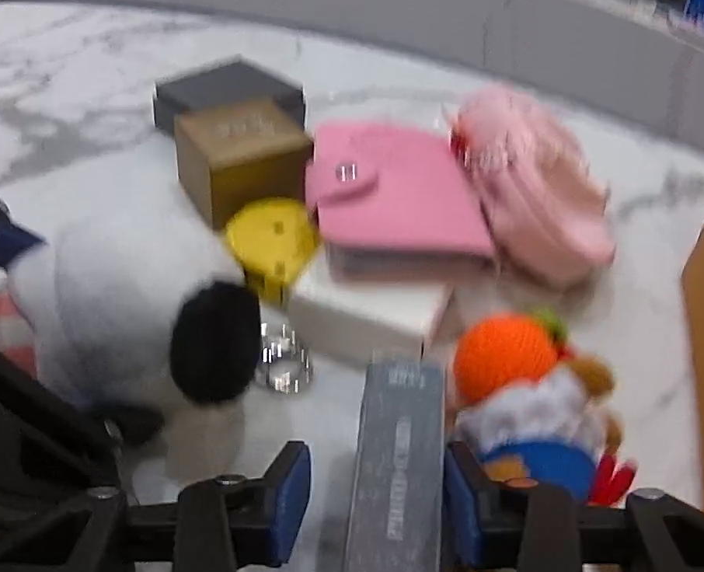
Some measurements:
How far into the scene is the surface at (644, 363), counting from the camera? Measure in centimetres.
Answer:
26.0
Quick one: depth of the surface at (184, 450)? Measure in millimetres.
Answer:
205
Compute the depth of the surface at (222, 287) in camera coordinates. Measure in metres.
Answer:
0.164
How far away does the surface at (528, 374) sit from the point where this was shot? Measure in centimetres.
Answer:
19.8
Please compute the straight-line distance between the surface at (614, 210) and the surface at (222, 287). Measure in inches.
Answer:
11.5
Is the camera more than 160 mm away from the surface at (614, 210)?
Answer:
Yes
